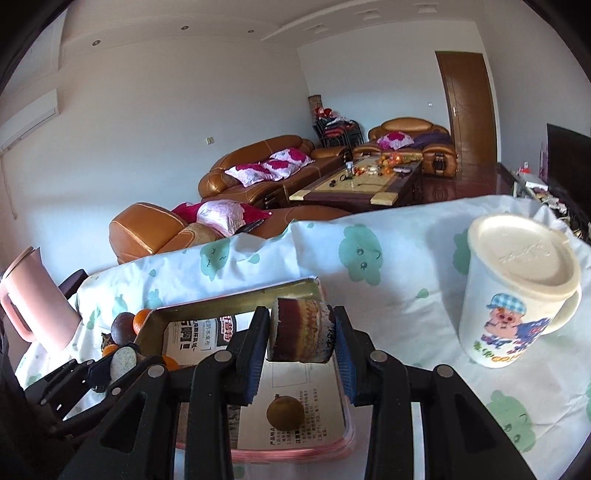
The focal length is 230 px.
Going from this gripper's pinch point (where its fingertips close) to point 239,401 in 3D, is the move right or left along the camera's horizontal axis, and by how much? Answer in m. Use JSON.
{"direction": "left", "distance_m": 0.020}

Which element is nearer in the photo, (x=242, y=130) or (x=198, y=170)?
(x=198, y=170)

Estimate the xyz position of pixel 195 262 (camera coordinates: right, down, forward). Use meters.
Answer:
(-0.131, 0.011, 0.268)

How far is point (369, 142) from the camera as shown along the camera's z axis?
3.19 metres

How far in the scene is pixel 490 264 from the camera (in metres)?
0.09

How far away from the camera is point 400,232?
0.713ft

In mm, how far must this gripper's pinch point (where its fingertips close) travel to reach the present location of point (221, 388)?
74

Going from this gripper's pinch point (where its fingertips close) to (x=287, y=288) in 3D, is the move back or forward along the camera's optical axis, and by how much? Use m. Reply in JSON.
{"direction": "forward", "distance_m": 0.088}

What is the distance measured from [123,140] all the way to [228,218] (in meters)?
1.74

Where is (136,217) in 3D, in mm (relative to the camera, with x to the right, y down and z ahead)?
(-955, -220, 1082)

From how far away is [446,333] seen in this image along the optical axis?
0.16m

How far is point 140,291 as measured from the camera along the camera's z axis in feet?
0.91

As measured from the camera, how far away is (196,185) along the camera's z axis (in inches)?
96.55

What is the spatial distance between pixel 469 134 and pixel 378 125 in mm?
1722

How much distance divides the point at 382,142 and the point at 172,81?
303.8cm

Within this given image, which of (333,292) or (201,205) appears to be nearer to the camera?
(333,292)

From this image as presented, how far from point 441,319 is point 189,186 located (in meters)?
2.77

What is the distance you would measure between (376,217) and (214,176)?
2509 millimetres

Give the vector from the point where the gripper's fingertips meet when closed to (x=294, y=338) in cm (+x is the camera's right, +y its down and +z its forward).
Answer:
(-0.3, 0.2, -3.0)

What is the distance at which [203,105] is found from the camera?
2.26m

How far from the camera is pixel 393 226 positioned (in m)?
0.22

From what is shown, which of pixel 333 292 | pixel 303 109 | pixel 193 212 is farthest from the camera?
pixel 303 109

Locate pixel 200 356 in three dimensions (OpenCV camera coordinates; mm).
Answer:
(-104, 109, 207)

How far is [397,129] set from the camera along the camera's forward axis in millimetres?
3006

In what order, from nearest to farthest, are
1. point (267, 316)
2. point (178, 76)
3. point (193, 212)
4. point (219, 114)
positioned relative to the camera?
point (267, 316)
point (193, 212)
point (178, 76)
point (219, 114)

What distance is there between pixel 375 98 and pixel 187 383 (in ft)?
14.59
